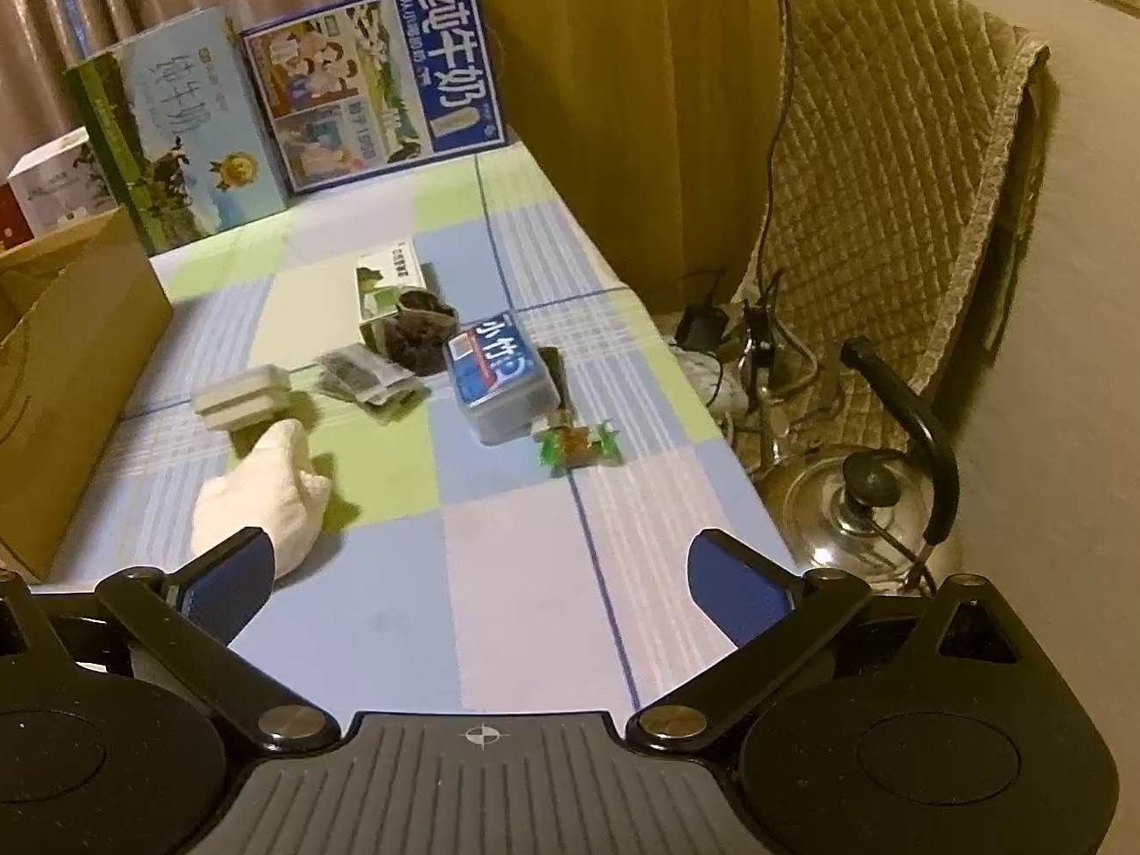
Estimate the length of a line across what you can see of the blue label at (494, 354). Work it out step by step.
Physical span: about 5.1 cm
Edge pixels: (453, 379), (523, 338)
Span in pixels = sqrt((523 - 453)^2 + (379 - 338)^2) = 81 px
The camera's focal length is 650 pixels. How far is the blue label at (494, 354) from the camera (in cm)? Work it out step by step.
Distance from the camera = focal length * physical span / span in pixels = 650 * 5.1 / 81 = 40.9 cm
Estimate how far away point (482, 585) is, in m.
0.32
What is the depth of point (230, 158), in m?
0.70
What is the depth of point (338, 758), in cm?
5.2
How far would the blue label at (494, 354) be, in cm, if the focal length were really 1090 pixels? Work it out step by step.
Distance from the camera = focal length * physical span / span in pixels = 1090 * 5.1 / 81 = 68.6 cm
